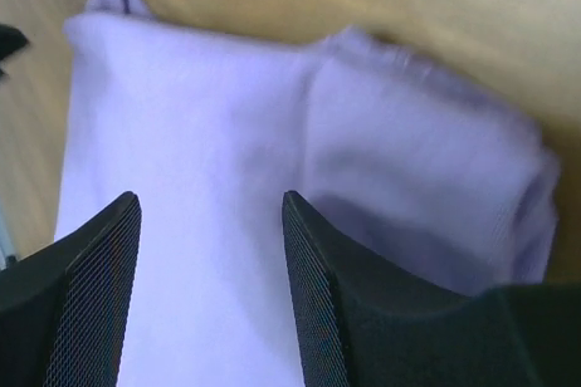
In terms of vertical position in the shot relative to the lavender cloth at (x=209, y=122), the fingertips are further down.
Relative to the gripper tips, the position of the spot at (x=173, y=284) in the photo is lower.
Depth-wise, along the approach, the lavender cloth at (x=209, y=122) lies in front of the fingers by 5 cm.
